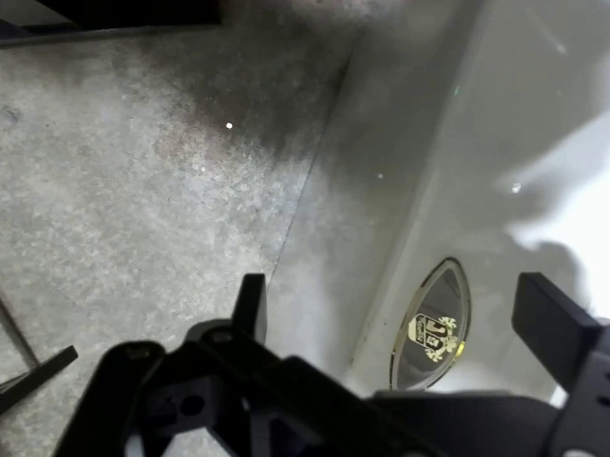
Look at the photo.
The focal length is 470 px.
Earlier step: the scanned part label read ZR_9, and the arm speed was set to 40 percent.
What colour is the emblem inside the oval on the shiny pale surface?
The emblem is a pale yellow or cream colour.

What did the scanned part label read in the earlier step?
ZR_9

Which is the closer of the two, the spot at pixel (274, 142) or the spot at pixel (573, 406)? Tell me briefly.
Going with the spot at pixel (573, 406).

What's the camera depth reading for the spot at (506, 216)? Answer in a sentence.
It's roughly 27.1 cm from the lens.

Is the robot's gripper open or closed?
The gripper is open.

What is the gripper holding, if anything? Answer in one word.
Nothing

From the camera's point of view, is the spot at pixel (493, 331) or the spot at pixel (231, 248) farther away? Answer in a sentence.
It would be the spot at pixel (231, 248).

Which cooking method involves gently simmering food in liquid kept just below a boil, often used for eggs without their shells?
Poaching

